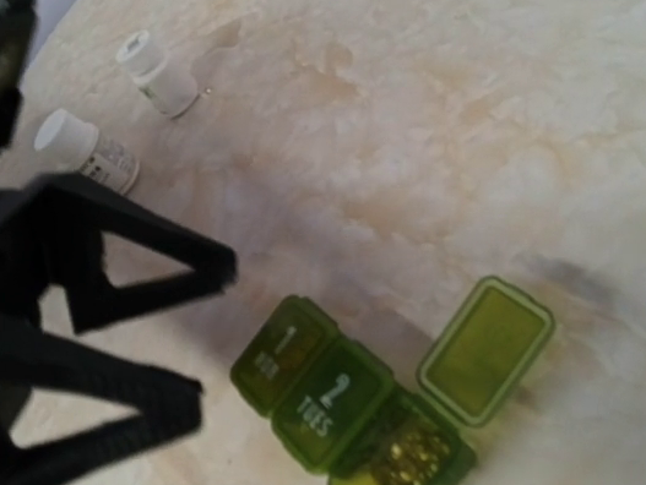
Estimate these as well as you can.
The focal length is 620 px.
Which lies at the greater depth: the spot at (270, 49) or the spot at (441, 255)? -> the spot at (270, 49)
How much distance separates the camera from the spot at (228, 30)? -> roughly 39.8 centimeters
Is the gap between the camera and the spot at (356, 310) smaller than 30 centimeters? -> yes
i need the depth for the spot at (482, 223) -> roughly 22.5 centimeters
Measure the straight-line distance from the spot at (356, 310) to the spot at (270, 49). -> roughly 18.8 centimeters
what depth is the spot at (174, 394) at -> roughly 15.7 centimeters
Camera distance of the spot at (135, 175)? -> roughly 37.0 centimeters
